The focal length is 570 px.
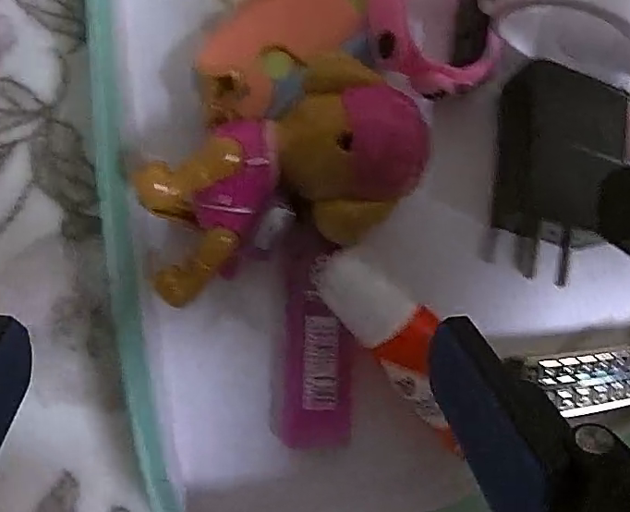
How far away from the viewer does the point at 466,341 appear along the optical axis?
0.106m

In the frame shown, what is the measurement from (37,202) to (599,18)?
0.190 m

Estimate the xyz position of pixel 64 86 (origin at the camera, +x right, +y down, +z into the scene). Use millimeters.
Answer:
(-83, -56, 170)

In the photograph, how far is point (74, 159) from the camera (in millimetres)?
167

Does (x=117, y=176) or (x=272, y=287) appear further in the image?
(x=272, y=287)

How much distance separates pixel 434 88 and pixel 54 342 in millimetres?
139

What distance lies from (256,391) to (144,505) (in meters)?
0.049

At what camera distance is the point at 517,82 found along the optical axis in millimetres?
171

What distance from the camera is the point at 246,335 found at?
6.51 inches

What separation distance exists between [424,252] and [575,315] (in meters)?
0.061

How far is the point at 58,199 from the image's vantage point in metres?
0.164

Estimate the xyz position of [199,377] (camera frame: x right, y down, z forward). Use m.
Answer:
(-0.033, 0.036, 0.162)

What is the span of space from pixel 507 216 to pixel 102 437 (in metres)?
0.139

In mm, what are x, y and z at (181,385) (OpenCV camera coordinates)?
(-38, 39, 160)

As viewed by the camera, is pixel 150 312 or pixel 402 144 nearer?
pixel 402 144

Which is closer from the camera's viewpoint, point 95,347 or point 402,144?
point 402,144

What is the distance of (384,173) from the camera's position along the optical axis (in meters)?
0.140

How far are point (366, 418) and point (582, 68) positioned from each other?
0.132 m

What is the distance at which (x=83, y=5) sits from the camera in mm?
175

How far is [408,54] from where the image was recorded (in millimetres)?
155

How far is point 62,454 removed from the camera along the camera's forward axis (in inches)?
6.02
